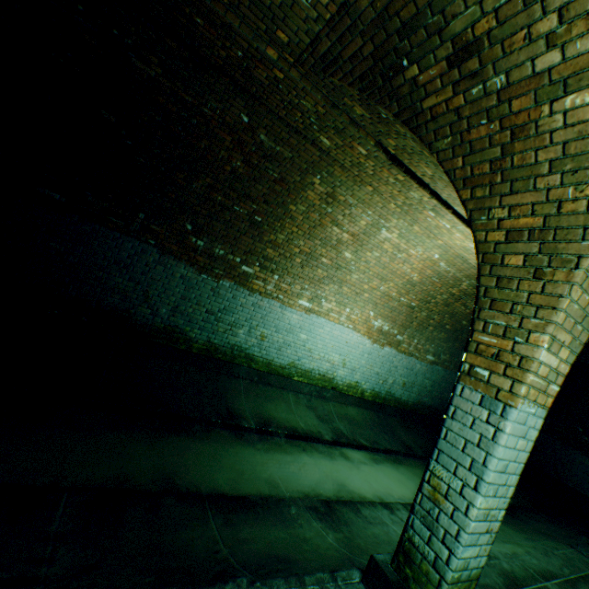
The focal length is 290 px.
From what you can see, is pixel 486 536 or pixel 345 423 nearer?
pixel 486 536

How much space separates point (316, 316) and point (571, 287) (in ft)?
17.7

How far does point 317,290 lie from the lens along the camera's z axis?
7.00m

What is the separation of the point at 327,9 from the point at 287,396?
639cm

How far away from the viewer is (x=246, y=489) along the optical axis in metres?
3.70

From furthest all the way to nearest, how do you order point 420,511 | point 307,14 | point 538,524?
1. point 538,524
2. point 307,14
3. point 420,511

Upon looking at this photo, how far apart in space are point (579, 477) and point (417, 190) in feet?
33.8

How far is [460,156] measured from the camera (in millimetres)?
2549

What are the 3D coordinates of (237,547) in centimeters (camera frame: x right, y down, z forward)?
(-50, 221, 258)

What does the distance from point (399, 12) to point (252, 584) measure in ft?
14.2

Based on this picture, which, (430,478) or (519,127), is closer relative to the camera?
(519,127)

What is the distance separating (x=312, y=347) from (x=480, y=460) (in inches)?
206

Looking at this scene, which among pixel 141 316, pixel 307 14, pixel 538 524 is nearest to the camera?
pixel 307 14

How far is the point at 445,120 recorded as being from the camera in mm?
2533

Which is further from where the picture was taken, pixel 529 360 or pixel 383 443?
pixel 383 443

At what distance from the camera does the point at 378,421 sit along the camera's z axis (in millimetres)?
8086

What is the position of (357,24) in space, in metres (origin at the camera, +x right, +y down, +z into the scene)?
(0.55, -2.34, 2.55)

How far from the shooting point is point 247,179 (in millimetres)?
5340

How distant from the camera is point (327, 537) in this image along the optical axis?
316 centimetres

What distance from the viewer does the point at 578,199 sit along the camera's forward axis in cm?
194

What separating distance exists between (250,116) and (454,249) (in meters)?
4.72

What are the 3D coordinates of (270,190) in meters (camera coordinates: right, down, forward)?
(-0.46, -1.94, 5.53)

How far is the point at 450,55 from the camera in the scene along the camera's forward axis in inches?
88.7
